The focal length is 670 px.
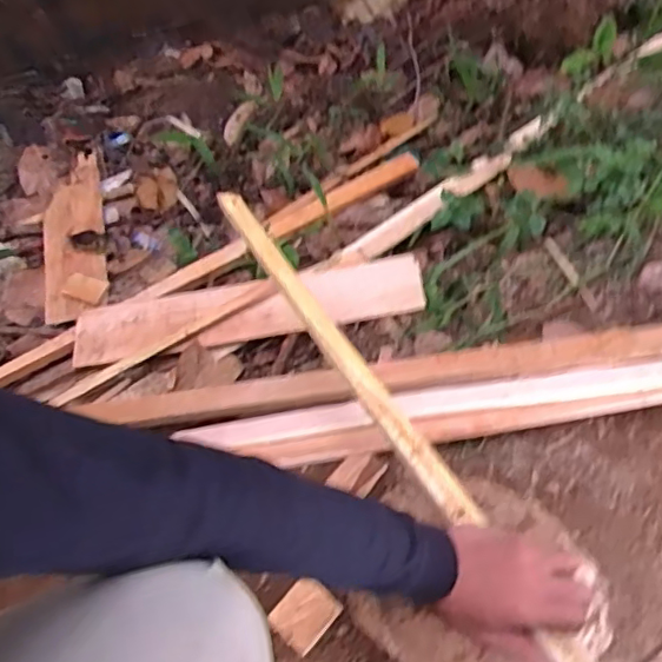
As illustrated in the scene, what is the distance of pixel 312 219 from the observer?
1.201 meters

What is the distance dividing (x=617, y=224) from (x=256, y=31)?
1.280 meters

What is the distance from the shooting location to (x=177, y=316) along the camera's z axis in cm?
106.7

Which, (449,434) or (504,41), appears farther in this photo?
(504,41)

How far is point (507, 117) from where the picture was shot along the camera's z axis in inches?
49.28

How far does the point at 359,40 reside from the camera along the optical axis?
62.16 inches

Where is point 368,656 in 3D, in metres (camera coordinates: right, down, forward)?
(0.039, 0.346, 0.711)

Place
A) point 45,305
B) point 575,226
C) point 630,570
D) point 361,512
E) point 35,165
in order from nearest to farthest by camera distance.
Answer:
1. point 361,512
2. point 630,570
3. point 575,226
4. point 45,305
5. point 35,165

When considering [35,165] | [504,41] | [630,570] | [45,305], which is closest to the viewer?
[630,570]

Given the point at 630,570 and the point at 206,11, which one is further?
the point at 206,11

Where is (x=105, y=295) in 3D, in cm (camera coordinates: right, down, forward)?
(-38.2, -6.1, 113.6)

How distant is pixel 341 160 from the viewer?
1343 millimetres

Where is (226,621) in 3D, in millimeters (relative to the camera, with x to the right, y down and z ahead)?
(-58, 161, 371)

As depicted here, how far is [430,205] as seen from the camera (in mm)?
1138

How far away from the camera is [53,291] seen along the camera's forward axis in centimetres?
114.9

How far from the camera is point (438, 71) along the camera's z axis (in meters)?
1.474

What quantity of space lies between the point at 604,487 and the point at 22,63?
5.626 feet

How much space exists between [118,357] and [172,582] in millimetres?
718

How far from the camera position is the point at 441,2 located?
5.186ft

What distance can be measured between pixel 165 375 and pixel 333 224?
0.408 m

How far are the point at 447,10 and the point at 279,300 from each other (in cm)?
94.5

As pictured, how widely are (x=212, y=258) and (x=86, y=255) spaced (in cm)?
23.5

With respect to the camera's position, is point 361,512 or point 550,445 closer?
point 361,512
